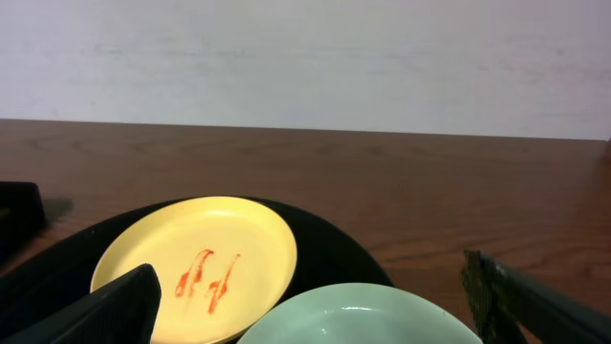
Query: Tell me the horizontal and vertical moves to align the end effector with the mint plate located at (358, 320).
Result: Right by 4.4 cm; down by 14.2 cm.
Query: How long is a straight line from the fingertips to the yellow plate located at (196, 263)?
Result: About 24.4 cm.
Query: Suppose you drive the end effector forward by 25 cm. Would you still come up short of the mint plate located at (358, 320)? (Y/N)
Result: N.
